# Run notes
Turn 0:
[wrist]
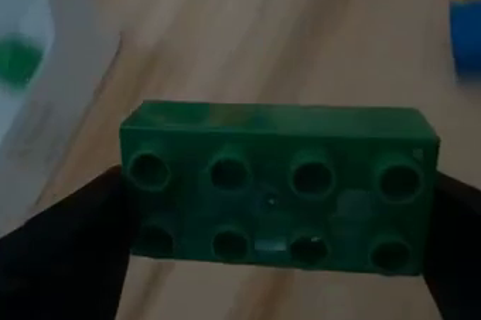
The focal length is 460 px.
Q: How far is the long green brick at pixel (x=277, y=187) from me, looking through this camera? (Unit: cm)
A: The camera is 8.6 centimeters from the long green brick at pixel (x=277, y=187).
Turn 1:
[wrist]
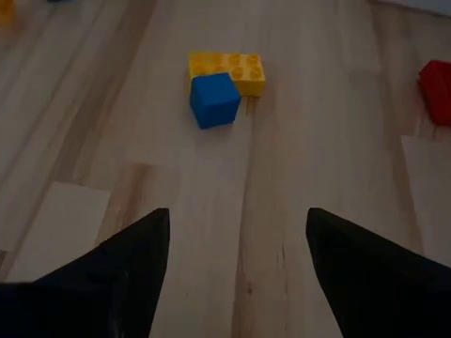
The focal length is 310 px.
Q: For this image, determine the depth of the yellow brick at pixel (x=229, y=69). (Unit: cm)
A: 25.7 centimeters, roughly.
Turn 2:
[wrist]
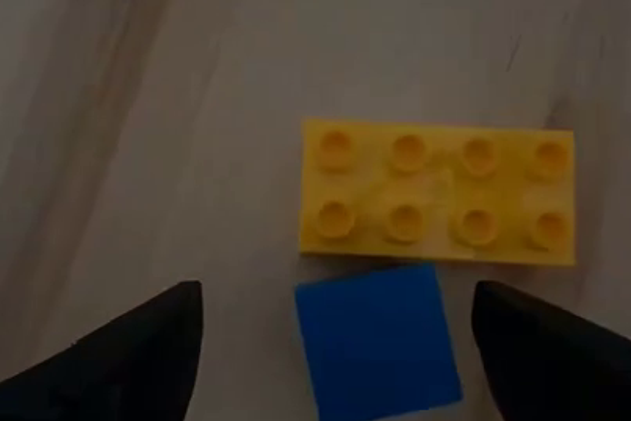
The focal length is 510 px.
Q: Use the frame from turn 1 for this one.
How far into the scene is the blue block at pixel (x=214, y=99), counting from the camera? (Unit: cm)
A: I'd estimate 22.6 centimeters.
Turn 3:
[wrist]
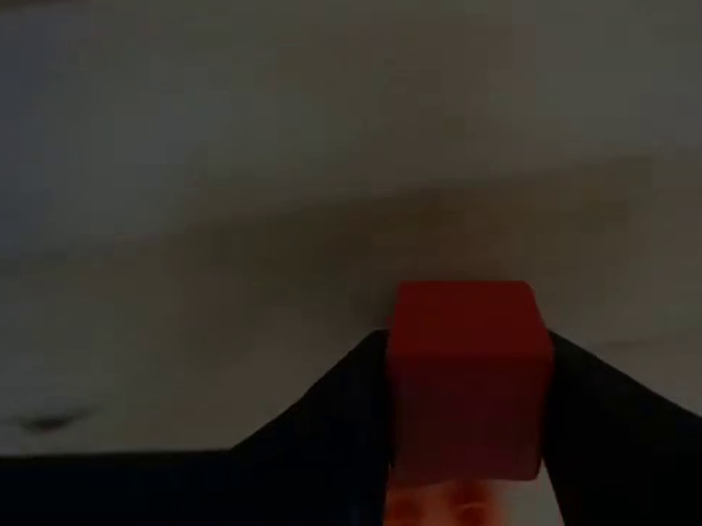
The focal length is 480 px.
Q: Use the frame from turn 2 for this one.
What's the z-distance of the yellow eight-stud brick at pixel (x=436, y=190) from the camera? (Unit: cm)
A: I'd estimate 11.7 centimeters.
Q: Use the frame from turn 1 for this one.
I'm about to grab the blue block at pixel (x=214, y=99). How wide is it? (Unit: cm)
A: 4.1 centimeters, roughly.
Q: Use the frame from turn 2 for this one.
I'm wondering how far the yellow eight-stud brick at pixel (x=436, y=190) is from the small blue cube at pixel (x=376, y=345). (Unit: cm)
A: Just about 3.8 centimeters.
